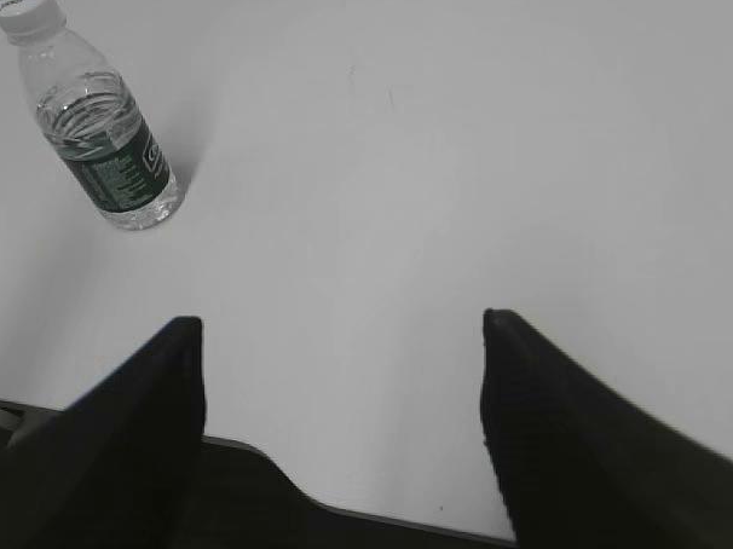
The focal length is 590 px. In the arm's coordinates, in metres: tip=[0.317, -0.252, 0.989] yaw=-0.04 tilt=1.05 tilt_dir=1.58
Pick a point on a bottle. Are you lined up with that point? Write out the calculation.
Bottle: pixel (102, 139)
Where the gripper would land, going straight down: (372, 541)
Error right in the image ≈ -0.147 m
Error up in the image ≈ 0.201 m
Image right, in the arm's axes = (cos(yaw), sin(yaw)) = (cos(-0.04), sin(-0.04)) = (0.999, -0.040)
Image up, in the arm's axes = (-sin(yaw), cos(yaw)) = (0.040, 0.999)
Move = error right * image right + error up * image up = -0.147 * (0.999, -0.040) + 0.201 * (0.040, 0.999) = (-0.139, 0.207) m
Target = tip + move = (0.317, -0.252) + (-0.139, 0.207) = (0.178, -0.045) m
Distance to move = sqrt((-0.139)^2 + 0.207^2) = 0.249 m
Lined up (within 0.02 m)? 0.249 >= 0.02, so no
